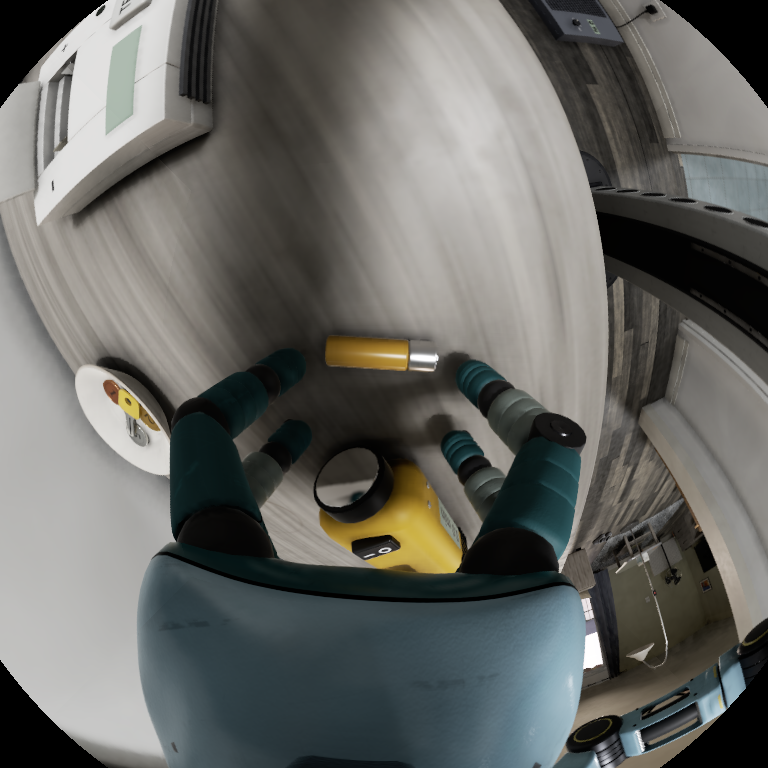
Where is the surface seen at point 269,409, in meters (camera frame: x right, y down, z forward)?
(-0.068, 0.015, 0.159)

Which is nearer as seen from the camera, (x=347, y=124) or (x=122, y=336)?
(x=347, y=124)

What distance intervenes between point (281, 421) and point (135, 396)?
0.097 meters

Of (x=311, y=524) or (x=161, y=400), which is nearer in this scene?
(x=161, y=400)

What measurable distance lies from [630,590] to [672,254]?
6.896 m

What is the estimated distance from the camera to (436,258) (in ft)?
0.354

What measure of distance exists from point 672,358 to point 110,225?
203.5cm

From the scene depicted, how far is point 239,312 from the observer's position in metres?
0.123

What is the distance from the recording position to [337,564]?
12.51 inches

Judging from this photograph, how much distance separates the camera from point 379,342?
122 mm

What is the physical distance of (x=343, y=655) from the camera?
20mm

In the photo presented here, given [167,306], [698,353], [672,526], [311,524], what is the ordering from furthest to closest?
[672,526] > [698,353] > [311,524] > [167,306]

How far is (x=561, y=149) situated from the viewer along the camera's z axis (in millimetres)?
73

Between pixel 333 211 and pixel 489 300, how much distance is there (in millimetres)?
76

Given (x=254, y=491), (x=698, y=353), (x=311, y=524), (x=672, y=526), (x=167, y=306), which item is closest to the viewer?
(x=254, y=491)

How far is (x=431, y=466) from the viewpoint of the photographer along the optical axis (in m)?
0.184

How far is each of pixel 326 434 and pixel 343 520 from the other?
0.053 metres

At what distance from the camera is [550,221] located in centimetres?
9.3

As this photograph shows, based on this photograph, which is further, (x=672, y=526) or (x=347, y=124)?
(x=672, y=526)

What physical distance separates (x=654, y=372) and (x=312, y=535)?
5.952 ft

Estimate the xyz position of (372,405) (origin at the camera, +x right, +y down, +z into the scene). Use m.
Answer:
(-0.006, 0.012, 0.154)

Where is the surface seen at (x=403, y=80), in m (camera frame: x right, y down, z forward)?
(0.007, -0.114, 0.063)

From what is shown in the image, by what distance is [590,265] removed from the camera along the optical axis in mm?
102
